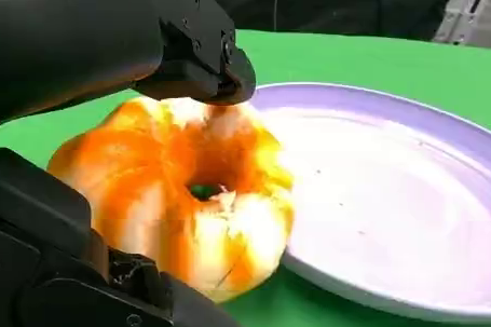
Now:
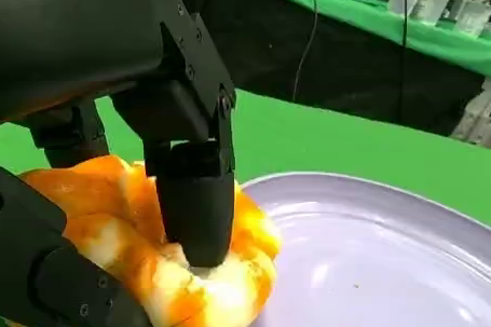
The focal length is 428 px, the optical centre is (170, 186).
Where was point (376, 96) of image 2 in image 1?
[355, 10]
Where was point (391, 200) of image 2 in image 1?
[374, 104]
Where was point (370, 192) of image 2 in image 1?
[356, 100]
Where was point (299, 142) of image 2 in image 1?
[286, 67]
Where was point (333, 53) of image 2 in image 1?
out of view
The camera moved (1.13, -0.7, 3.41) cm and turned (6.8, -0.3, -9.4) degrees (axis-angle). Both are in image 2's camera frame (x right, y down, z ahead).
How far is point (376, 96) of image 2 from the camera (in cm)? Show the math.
Same point in image 1: (355, 10)
Lens distortion: small
Corrected for the turn = (355, 10) rotated by (-6.8, 0.3, 9.4) degrees = (372, 97)
Shift in x = 372 - 376 = -4 px, too small to triangulate
Depth by eye ≈ 87.1 cm
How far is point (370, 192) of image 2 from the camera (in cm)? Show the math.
Same point in image 1: (356, 100)
Lens distortion: small
Corrected for the turn = (356, 100) rotated by (-6.8, 0.3, 9.4) degrees = (364, 183)
Shift in y = 183 - 192 = -9 px, too small to triangulate
Depth by eye ≈ 26.4 cm
